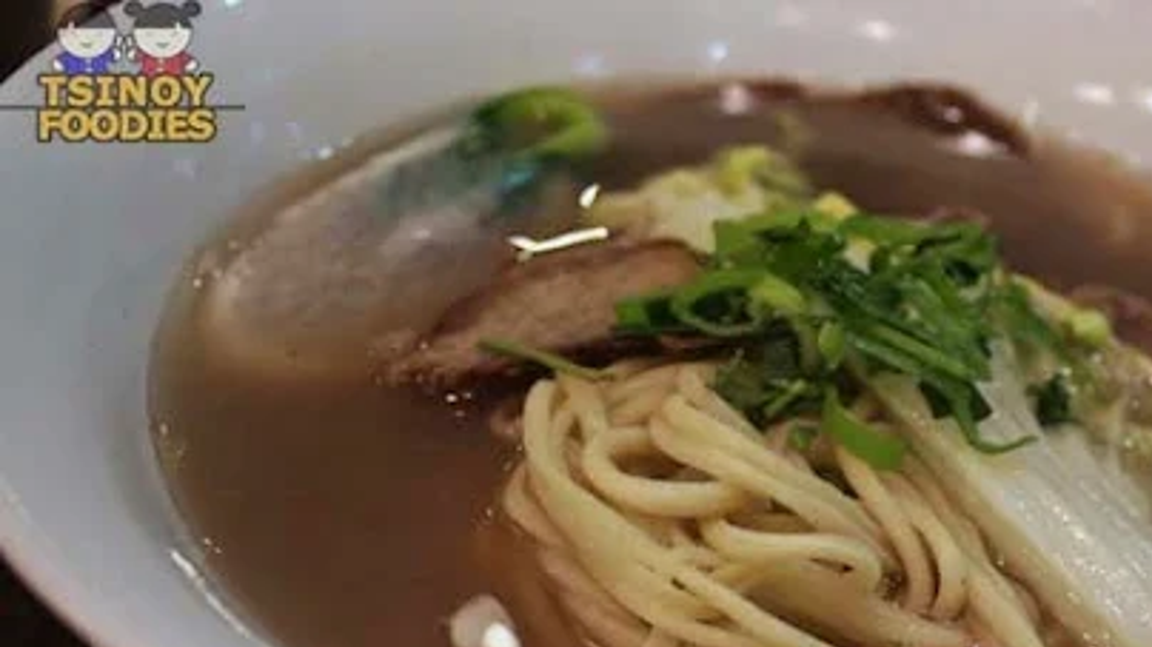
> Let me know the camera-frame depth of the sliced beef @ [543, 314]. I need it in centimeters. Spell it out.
thirty-five centimetres
